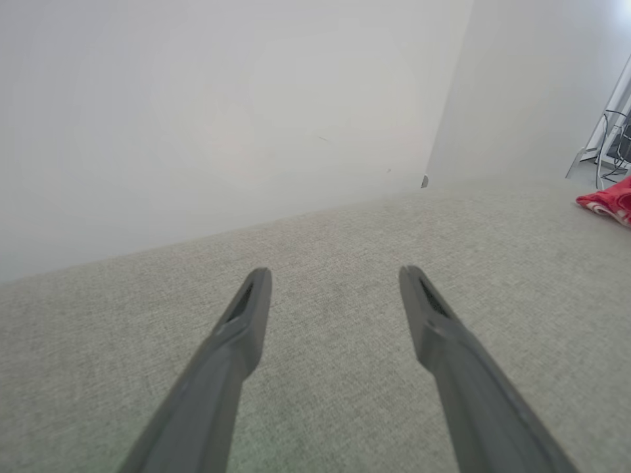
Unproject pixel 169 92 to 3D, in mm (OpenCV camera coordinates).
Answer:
(-142, -140, 313)

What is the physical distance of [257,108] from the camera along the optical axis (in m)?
0.370

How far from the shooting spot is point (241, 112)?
1.190 feet

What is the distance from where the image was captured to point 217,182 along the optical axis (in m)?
0.390

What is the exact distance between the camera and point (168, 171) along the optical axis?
1.157 feet

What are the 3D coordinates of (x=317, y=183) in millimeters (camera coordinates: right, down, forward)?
(2, -80, 477)

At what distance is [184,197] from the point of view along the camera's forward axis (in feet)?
1.238

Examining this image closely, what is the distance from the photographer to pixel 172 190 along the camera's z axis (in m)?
0.365

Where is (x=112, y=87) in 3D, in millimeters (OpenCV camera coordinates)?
(-180, -133, 286)

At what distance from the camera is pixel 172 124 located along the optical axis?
0.330 m

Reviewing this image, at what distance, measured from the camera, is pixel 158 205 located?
365 millimetres

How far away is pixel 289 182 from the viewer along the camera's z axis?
1.470ft
